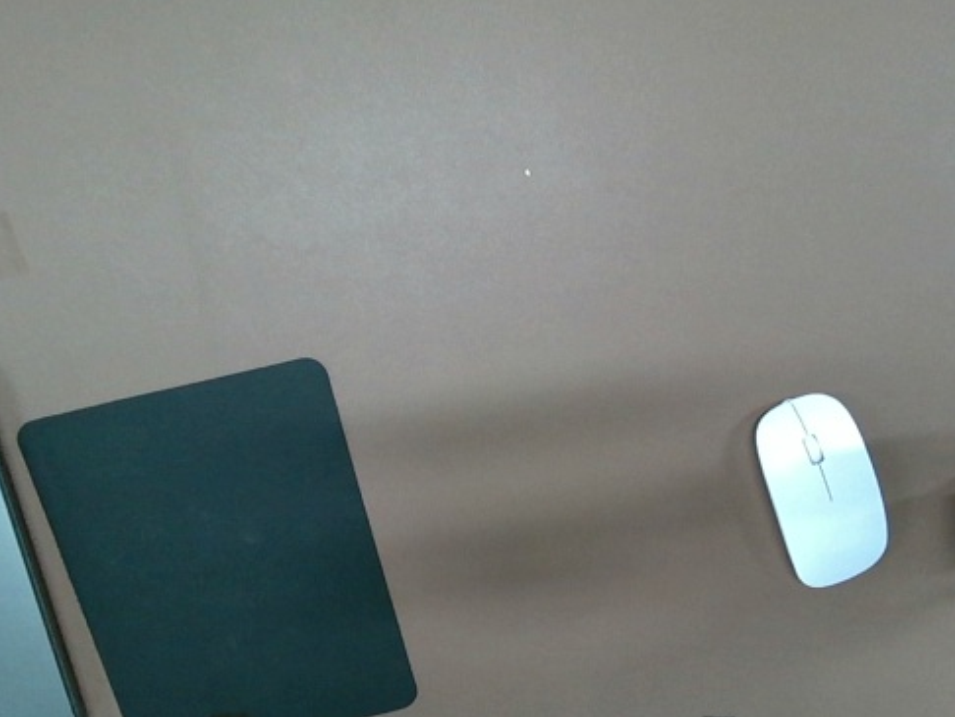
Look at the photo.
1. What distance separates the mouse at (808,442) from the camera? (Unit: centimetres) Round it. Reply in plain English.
In this image, the depth of the mouse at (808,442) is roughly 41 centimetres.
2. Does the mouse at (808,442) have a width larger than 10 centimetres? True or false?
False.
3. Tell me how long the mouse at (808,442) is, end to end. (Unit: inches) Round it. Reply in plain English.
Lengthwise, the mouse at (808,442) comes in at around 4 inches.
